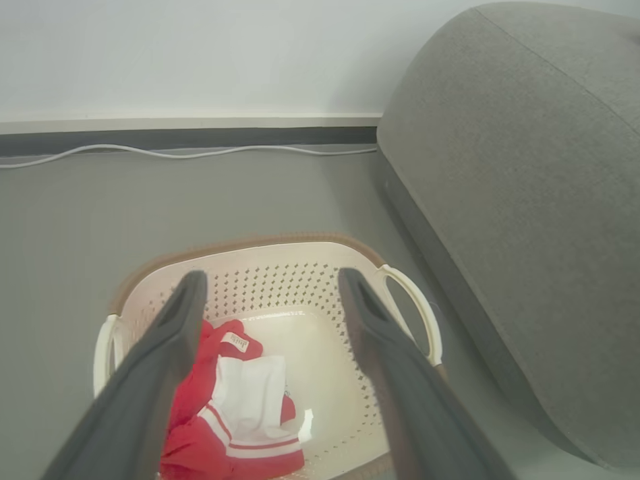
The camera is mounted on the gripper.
What's the depth to the point at (243, 243)? Answer in inches. Leave out the unit.
=> 14
What's the depth to the point at (460, 197)? Answer in inches. Leave out the unit.
=> 18
What's the depth to the point at (503, 260)? Answer in inches. Leave out the unit.
=> 16
What's the depth to the point at (536, 383)? Answer in inches. Leave out the unit.
=> 15
What's the depth to the point at (485, 402)? Answer in inches. Leave out the unit.
=> 19
What's the depth to the point at (502, 153)? Answer in inches. Leave out the unit.
=> 16
How far from the camera would you say the point at (112, 208) is? Answer in inches. Leave out the unit.
=> 21
